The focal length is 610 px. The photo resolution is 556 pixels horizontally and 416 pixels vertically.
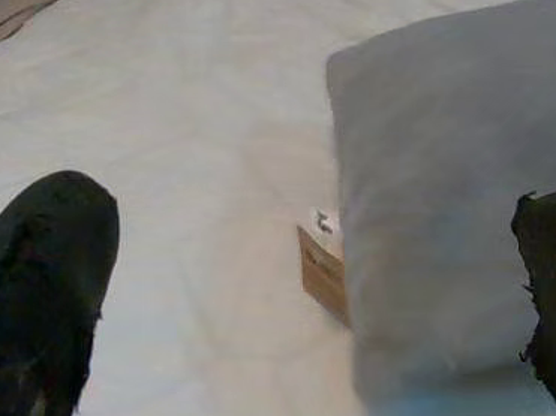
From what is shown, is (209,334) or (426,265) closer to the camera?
(426,265)

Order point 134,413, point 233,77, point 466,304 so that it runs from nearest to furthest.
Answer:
point 466,304 < point 134,413 < point 233,77

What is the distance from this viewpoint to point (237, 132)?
1.595 feet

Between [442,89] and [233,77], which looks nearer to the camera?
[442,89]

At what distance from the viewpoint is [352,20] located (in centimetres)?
64.3

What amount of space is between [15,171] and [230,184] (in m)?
0.177

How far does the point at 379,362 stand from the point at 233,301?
0.446ft

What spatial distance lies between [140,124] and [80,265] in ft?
1.458

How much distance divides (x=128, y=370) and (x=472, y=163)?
20.3cm

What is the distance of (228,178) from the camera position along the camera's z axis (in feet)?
1.443

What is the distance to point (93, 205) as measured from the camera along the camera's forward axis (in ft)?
0.309

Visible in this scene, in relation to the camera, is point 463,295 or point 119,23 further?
point 119,23

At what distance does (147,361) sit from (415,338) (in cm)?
15.8

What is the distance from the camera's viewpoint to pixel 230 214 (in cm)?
41.0

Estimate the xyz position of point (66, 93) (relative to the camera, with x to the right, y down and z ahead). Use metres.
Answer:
(-0.201, -0.109, 0.571)

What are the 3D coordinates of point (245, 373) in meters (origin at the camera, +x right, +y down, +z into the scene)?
(-0.017, 0.083, 0.315)

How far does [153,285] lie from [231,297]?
4.9cm

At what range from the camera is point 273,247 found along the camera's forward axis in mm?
381

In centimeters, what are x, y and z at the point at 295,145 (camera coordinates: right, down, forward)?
(1.4, -4.7, 46.3)

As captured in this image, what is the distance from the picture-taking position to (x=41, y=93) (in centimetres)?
57.7

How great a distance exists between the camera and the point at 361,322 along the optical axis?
240mm

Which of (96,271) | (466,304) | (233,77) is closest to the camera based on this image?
(96,271)

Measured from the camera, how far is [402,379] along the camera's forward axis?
0.749ft
